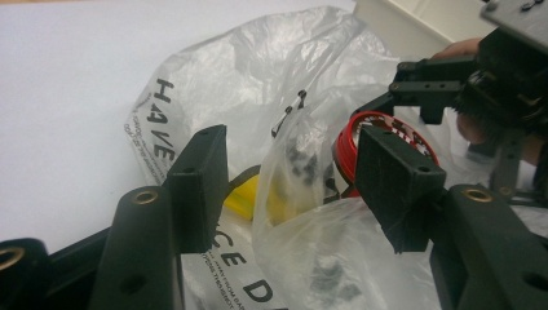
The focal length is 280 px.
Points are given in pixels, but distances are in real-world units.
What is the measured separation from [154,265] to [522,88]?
0.729 ft

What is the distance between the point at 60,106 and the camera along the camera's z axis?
216 millimetres

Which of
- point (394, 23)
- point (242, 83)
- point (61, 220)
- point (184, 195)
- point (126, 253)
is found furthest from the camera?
point (394, 23)

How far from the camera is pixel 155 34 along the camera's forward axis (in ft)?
1.023

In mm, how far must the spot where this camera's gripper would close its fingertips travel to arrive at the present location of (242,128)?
98

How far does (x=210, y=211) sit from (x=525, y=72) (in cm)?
19.8

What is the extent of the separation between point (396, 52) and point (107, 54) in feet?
1.119

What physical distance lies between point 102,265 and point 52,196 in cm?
15.9

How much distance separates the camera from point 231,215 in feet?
0.621

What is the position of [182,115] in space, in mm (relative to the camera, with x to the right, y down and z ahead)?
(-62, -27, 190)

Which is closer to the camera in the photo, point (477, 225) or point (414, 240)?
point (477, 225)

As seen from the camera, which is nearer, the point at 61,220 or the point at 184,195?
the point at 184,195

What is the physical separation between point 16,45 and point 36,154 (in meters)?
0.127

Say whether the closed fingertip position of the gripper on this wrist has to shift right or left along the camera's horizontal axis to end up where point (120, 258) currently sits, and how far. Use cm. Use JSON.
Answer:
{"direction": "left", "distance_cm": 3.5}

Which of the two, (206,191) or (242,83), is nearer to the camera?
(206,191)

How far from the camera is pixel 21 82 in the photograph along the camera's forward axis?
0.220 m

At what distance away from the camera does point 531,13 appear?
0.157 m

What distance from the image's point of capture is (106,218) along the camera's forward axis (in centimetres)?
17.5

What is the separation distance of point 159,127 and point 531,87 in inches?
9.14

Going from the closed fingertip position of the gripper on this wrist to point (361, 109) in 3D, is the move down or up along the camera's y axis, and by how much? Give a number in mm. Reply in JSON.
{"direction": "up", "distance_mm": 30}

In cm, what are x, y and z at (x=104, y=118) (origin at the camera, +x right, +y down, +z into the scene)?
(-13.5, -3.0, 22.2)

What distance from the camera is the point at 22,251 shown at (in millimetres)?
60

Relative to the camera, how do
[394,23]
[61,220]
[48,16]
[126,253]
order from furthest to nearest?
[394,23], [48,16], [61,220], [126,253]

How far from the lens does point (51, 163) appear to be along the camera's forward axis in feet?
0.610

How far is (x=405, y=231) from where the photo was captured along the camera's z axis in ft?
0.264

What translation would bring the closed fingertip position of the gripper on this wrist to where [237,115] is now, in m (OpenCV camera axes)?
(-0.031, -0.024, 0.094)

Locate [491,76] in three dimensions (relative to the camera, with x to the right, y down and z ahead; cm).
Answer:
(14.8, -5.3, 18.9)
